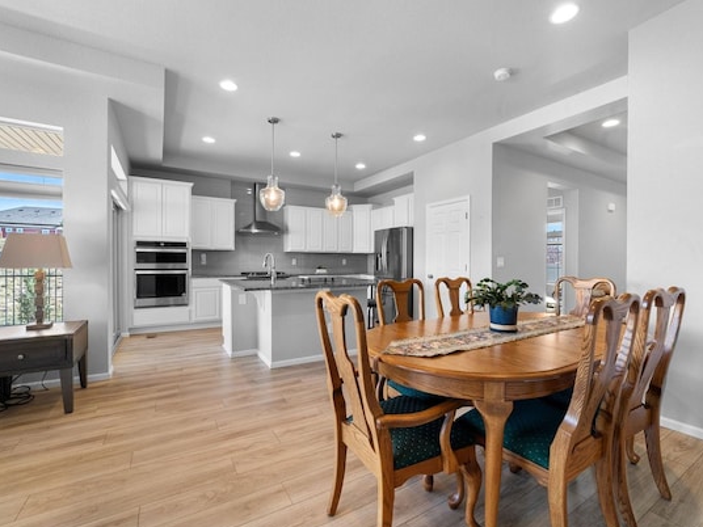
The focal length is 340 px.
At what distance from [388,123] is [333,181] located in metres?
2.81

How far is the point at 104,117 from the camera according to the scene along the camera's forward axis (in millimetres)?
3142

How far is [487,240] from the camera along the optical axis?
4253 mm

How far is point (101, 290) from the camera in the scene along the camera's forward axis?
3.16m

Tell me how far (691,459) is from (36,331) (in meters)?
4.47

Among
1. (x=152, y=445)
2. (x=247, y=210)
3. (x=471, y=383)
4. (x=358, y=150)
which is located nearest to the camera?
(x=471, y=383)

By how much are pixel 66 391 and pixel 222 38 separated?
286 centimetres

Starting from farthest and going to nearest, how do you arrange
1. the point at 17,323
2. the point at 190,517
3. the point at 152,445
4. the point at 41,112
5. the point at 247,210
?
1. the point at 247,210
2. the point at 17,323
3. the point at 41,112
4. the point at 152,445
5. the point at 190,517

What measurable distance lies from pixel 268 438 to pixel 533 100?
13.0 feet

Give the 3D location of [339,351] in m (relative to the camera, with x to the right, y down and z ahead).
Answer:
(-0.05, 0.34, 1.29)

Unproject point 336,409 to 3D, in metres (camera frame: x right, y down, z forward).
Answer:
(-0.07, 0.65, 1.49)

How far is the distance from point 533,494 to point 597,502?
285mm

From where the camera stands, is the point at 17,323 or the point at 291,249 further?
the point at 291,249

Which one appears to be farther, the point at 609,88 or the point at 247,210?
the point at 247,210

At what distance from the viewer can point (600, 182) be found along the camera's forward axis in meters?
5.95

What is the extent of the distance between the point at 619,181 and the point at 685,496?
20.8ft

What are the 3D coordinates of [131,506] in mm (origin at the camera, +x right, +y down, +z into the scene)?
(-1027, 1139, 1579)

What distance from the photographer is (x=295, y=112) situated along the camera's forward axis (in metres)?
3.89

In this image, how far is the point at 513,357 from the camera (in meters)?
1.41

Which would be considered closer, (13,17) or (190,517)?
(190,517)

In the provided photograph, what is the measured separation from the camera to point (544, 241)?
4.71m

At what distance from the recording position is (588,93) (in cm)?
331

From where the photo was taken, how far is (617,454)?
55.7 inches
